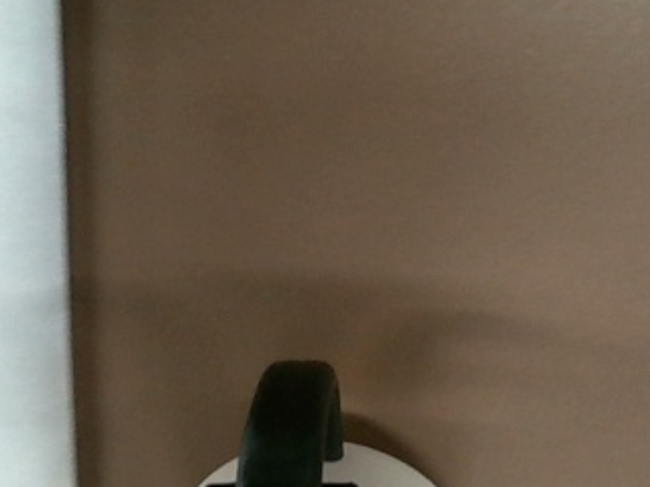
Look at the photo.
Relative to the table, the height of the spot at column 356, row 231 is 0.0 centimeters.
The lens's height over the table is 18.7 centimeters.
